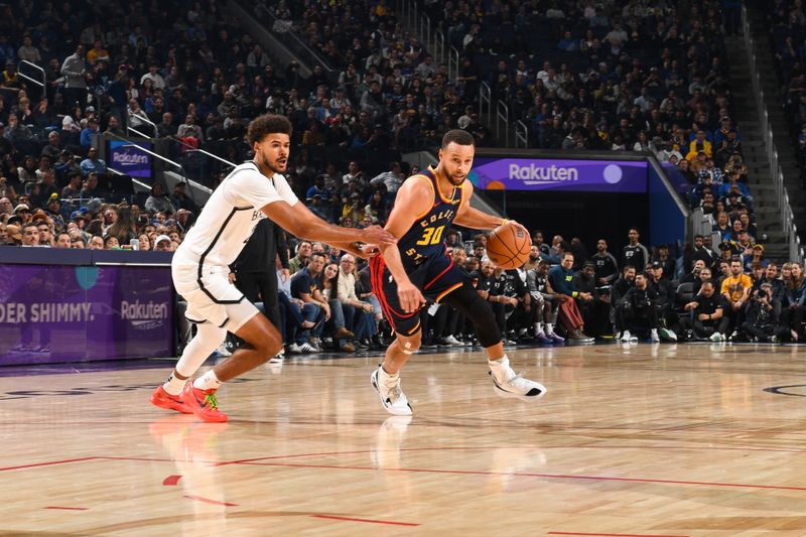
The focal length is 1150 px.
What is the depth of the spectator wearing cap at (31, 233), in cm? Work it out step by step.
Opposite edges: (30, 223), (30, 246)
Actual size ≈ 27.0 cm
Apparent size = 246 - 223 = 23 px
Distance = focal length × actual size / apparent size = 1150 × 27.0 / 23 = 1350.0 cm
